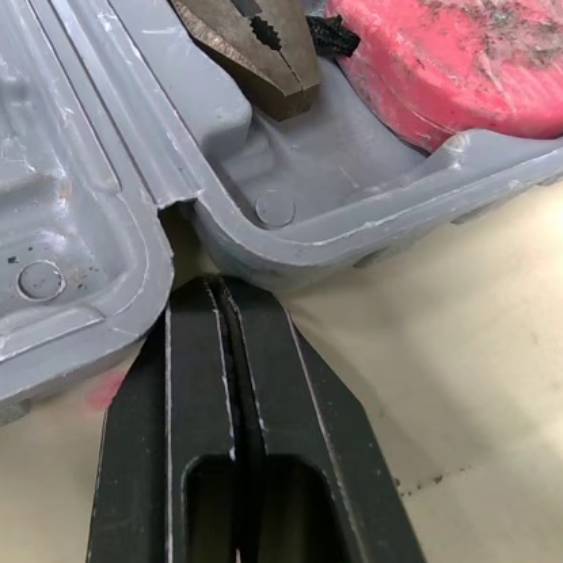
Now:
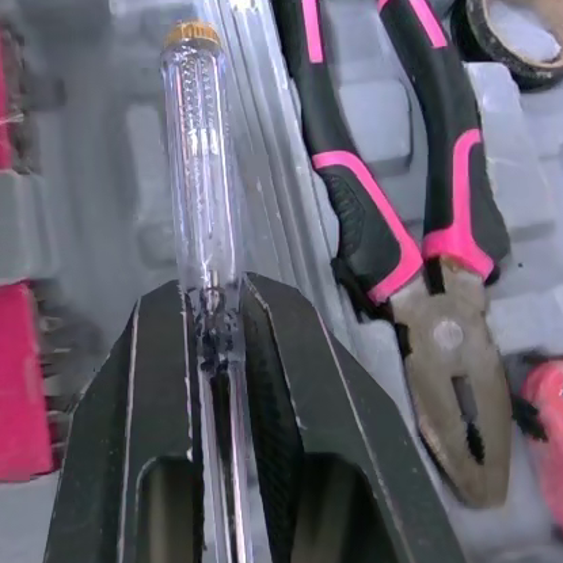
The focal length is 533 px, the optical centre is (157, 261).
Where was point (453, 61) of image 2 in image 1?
out of view
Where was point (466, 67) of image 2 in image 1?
out of view
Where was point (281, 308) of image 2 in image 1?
on the gripper
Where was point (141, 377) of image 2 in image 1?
on the gripper
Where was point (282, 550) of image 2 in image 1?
on the gripper
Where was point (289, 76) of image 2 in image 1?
out of view
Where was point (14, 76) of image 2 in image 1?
out of view
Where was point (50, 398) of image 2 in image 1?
out of view
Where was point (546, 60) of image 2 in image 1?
out of view
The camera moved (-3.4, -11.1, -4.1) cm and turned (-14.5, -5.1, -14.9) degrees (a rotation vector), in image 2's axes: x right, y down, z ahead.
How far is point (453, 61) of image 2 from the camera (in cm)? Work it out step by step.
Same point in image 1: out of view, so can't triangulate
Depth by eye ≈ 15.2 cm
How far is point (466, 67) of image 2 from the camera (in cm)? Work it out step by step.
Same point in image 1: out of view, so can't triangulate
Depth by eye ≈ 15.5 cm
